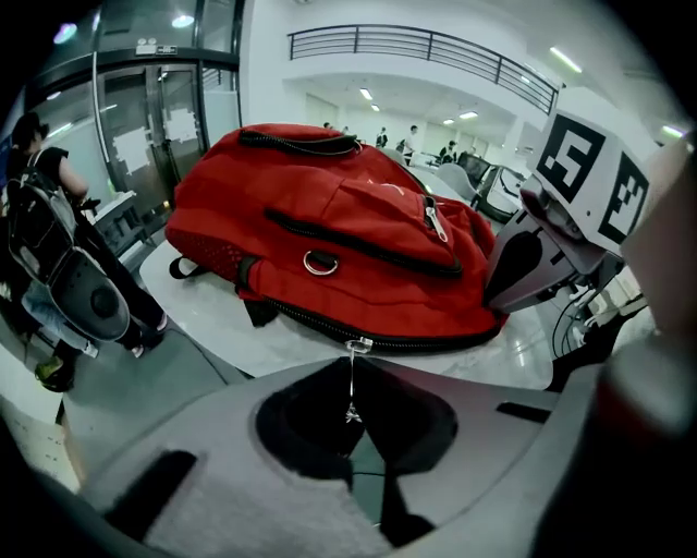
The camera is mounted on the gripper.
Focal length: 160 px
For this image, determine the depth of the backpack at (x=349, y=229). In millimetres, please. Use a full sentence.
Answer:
The backpack at (x=349, y=229) is at a depth of 131 mm.
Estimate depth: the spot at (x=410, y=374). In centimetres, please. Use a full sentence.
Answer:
Looking through the camera, the spot at (x=410, y=374) is about 7.2 cm away.
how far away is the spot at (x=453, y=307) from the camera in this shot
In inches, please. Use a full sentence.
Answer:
The spot at (x=453, y=307) sits 5.5 in from the camera.
